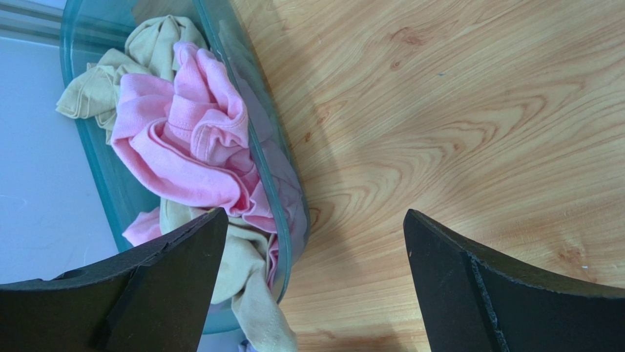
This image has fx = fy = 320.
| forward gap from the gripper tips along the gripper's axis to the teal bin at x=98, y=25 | 11.4 in |
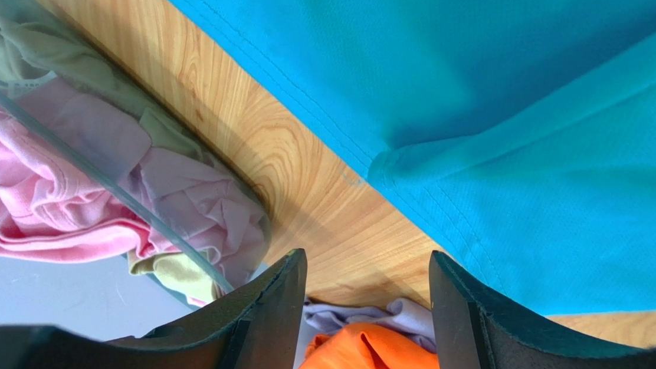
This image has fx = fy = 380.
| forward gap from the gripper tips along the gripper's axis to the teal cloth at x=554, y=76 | 1.3 in |
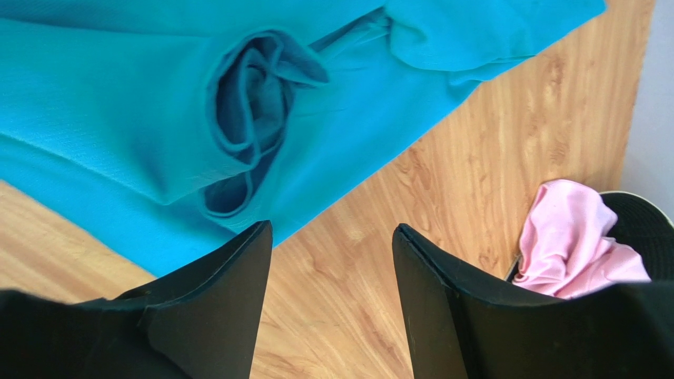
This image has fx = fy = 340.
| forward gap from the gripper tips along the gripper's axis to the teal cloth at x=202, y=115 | 2.4 in |
